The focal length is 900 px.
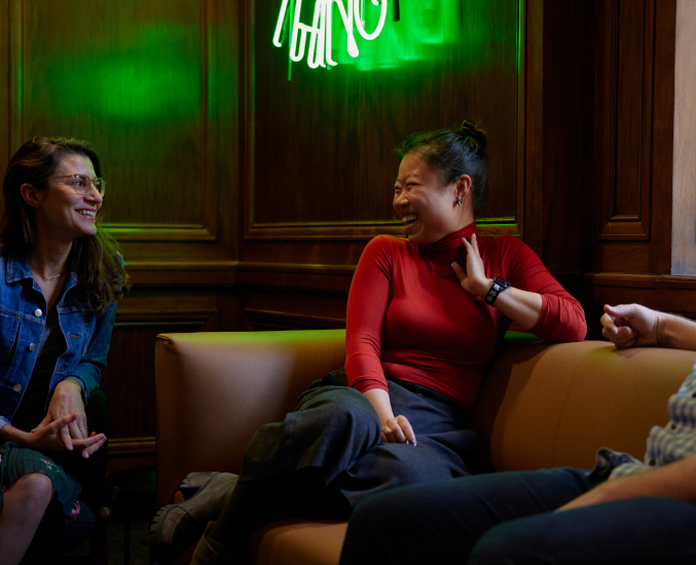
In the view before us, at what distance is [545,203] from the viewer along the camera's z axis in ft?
7.95

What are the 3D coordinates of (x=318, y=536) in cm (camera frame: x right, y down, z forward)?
(-6, 50, 177)

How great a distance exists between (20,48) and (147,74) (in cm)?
48

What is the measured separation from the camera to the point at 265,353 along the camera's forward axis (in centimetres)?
234

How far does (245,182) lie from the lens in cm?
380

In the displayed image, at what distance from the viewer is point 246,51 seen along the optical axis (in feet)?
12.4

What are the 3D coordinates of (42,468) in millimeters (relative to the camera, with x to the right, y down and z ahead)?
(-690, 422, 2070)

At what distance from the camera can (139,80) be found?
11.9 ft

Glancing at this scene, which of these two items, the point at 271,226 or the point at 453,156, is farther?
the point at 271,226

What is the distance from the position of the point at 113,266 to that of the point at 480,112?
3.73 feet

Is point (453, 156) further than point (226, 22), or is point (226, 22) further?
point (226, 22)

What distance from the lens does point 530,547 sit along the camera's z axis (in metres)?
1.24

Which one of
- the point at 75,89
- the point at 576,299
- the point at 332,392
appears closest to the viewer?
the point at 332,392

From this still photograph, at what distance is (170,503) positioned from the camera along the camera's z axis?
2.22 meters

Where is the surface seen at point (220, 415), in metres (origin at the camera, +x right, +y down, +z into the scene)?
(-0.32, 0.33, 2.26)

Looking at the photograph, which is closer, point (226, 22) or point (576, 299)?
point (576, 299)

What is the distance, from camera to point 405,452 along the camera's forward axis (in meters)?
1.89

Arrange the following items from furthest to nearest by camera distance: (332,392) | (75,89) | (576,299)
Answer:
1. (75,89)
2. (576,299)
3. (332,392)

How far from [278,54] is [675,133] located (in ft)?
6.07

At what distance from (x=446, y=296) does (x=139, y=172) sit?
6.08 ft

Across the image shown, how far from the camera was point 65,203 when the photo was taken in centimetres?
239

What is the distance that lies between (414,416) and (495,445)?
0.20 meters

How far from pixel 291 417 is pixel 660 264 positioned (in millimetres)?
1033
